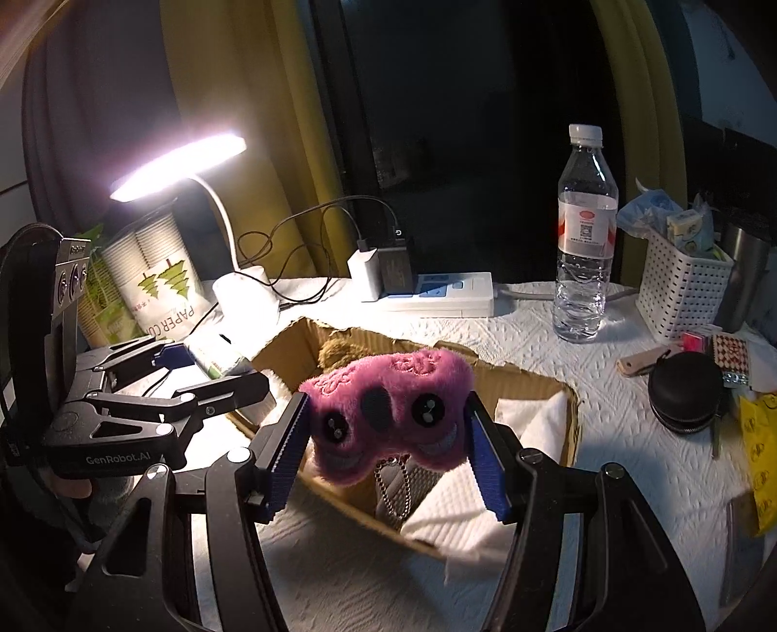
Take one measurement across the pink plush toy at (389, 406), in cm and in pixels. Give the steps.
True span: about 4.0 cm
Edge pixels: (382, 355), (396, 455)
Span in the image = sqrt((396 - 382)^2 + (455 - 355)^2) = 101 px
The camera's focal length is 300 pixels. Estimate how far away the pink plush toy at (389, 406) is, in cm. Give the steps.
Depth = focal length * true span / span in the image = 300 * 4.0 / 101 = 11.9 cm
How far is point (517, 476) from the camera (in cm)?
6.9
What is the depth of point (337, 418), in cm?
11.0
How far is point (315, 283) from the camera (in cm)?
49.7
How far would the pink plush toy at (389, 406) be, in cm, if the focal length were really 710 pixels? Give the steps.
Depth = focal length * true span / span in the image = 710 * 4.0 / 101 = 28.1 cm
